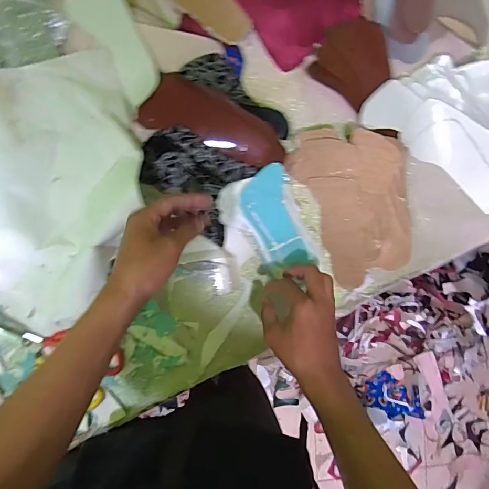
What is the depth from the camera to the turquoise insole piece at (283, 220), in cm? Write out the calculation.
Edges: (273, 163), (313, 265)
True size parallel to the image plane ≈ 15.2 cm
Apparent size = √((313 - 273)² + (265 - 163)²) = 110 px
Focal length ≈ 390 px
Depth = focal length × true size / apparent size = 390 × 15.2 / 110 = 53.9 cm
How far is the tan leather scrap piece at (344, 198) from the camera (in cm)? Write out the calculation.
Edges: (354, 128), (353, 288)
True size parallel to the image plane ≈ 22.6 cm
Apparent size = √((354 - 353)² + (288 - 128)²) = 160 px
Depth = focal length × true size / apparent size = 390 × 22.6 / 160 = 55.1 cm
